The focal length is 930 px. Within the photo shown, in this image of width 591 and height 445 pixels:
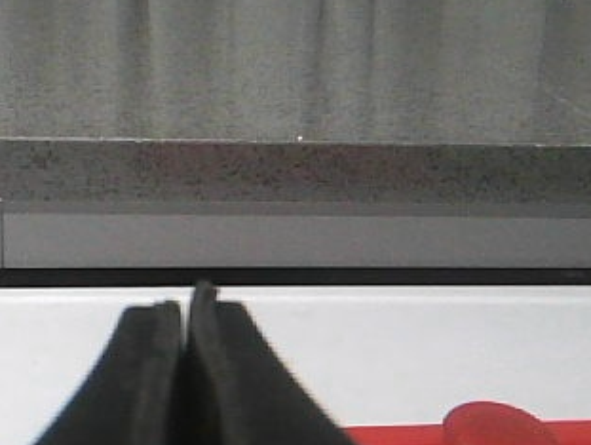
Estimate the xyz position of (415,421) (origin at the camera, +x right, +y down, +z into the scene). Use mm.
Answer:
(57, 97, 479)

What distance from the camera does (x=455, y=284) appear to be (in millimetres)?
620

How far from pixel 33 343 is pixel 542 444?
0.28 metres

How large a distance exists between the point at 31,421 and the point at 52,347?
6.5cm

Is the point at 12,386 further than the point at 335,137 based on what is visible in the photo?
No

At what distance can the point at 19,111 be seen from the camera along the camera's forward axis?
22.34 inches

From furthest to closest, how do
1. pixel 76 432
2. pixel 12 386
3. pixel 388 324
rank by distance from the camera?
1. pixel 388 324
2. pixel 12 386
3. pixel 76 432

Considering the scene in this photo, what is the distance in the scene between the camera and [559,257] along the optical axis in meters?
0.64

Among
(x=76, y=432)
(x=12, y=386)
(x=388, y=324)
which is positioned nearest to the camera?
(x=76, y=432)

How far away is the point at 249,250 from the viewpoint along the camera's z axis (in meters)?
0.59

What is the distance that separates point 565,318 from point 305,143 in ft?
0.61

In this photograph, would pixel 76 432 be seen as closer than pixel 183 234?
Yes

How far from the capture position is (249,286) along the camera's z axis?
0.59m

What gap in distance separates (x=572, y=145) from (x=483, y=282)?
10.4 cm

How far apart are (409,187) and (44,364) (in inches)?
9.55

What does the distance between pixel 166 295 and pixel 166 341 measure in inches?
18.34

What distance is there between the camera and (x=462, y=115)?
62.6cm

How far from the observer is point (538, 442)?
0.33 m

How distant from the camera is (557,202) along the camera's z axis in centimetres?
61.0

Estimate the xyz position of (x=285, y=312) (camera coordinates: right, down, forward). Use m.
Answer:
(-0.006, 0.054, 0.566)

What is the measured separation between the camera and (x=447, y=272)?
62.8 centimetres

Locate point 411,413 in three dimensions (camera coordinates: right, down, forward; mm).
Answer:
(56, 94, 485)

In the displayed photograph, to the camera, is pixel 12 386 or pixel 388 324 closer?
pixel 12 386
